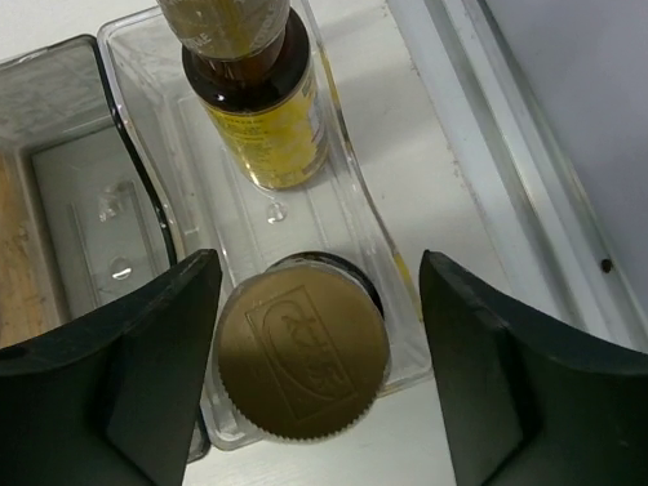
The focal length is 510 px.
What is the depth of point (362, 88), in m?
0.250
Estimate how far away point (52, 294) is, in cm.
23.5
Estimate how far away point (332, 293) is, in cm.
8.3
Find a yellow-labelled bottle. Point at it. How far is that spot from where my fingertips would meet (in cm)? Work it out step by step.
Where the fingertips would meet: pixel (317, 261), depth ~ 14.9 cm
Yellow-labelled bottle: pixel (302, 353), depth ~ 8.1 cm
Ahead = object depth - fingertip depth = 8.1 - 14.9 = -6.8 cm
Right of the fingertips ~ -0.2 cm
Down from the fingertips ~ 0.5 cm
Total distance = sqrt(ahead**2 + right**2 + down**2) = sqrt((-6.8)**2 + (-0.2)**2 + 0.5**2) = 6.8 cm
